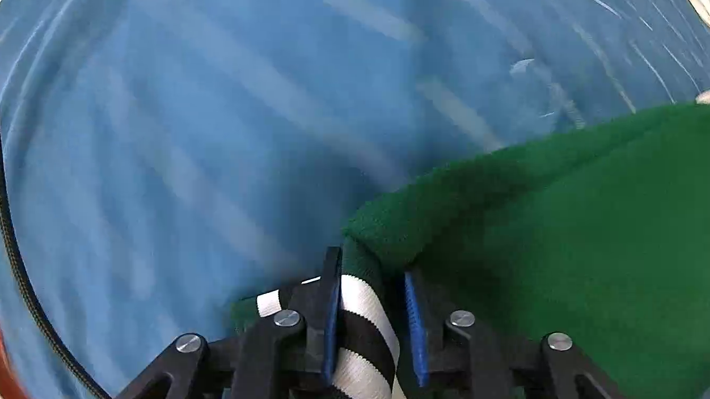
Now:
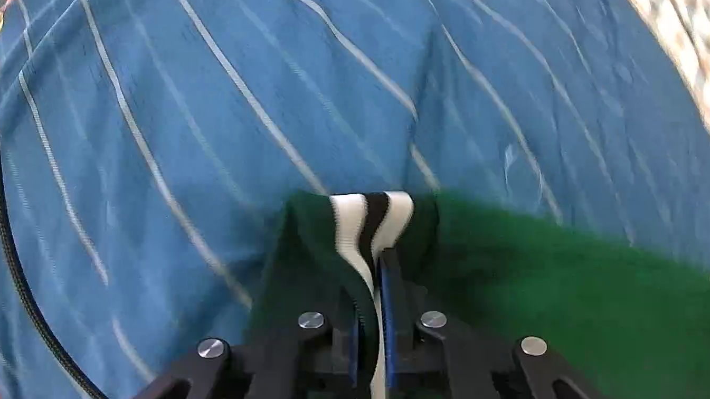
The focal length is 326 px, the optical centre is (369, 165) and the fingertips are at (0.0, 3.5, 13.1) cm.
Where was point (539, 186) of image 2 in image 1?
[548, 88]
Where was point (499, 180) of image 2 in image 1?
[513, 89]
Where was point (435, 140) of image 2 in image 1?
[447, 62]
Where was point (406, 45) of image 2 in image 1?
out of view
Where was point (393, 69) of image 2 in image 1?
[384, 10]
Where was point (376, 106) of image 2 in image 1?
[377, 48]
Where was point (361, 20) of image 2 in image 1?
out of view
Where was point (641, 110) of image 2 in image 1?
[636, 10]
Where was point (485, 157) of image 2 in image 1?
[496, 70]
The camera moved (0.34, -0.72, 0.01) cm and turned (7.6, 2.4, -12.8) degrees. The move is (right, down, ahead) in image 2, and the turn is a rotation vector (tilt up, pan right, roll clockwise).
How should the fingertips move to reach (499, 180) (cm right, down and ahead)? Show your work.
Match in image 1: (513, 89)
Lens distortion: too large to triangulate
Depth by eye ≈ 15.2 cm
Right of the camera ≈ 6.4 cm
Down from the camera ≈ 0.7 cm
From the fingertips = (right, down, depth) - fingertips = (6.4, 0.7, 15.2) - (0.0, 3.5, 13.1) = (6.4, -2.8, 2.1) cm
Between the fingers? no
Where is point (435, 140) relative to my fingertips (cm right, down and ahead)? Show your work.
Match in image 1: (447, 62)
Lens distortion: too large to triangulate
Depth by eye ≈ 14.9 cm
Right of the camera = (x - centre x) * depth / focal length = (435 - 369) * 14.9 / 326 = 3.0 cm
Down from the camera = (y - centre y) * depth / focal length = (140 - 165) * 14.9 / 326 = -1.1 cm
From the fingertips = (right, down, depth) - fingertips = (3.0, -1.1, 14.9) - (0.0, 3.5, 13.1) = (3.0, -4.6, 1.8) cm
Between the fingers? no
